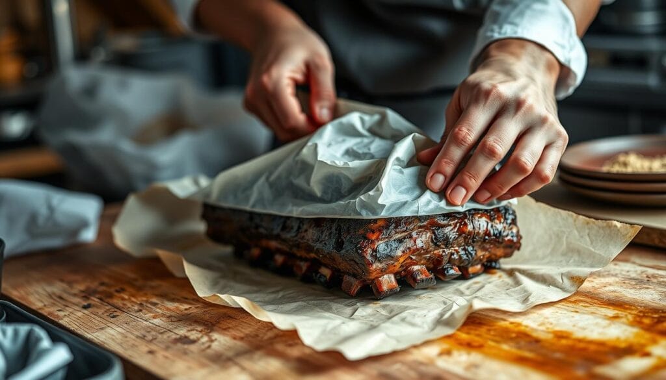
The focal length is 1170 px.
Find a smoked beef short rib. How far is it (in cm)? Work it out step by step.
Pixel: (370, 247)
Edges: (208, 234), (519, 247)
Span in pixels = sqrt((519 - 208)**2 + (247 - 234)**2) = 311 px
True span ~ 30.7 cm
Distance from the camera = focal length * true span / span in pixels = 1170 * 30.7 / 311 = 115.5 cm
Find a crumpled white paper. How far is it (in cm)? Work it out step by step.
Pixel: (333, 309)
Edges: (117, 221), (609, 262)
Span in pixels = sqrt((609 - 117)**2 + (262 - 221)**2) = 494 px
True span ~ 49.5 cm
Distance from the camera = focal length * true span / span in pixels = 1170 * 49.5 / 494 = 117.2 cm
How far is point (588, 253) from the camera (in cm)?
117.0
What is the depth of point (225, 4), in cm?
149.1
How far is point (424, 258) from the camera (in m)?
1.13
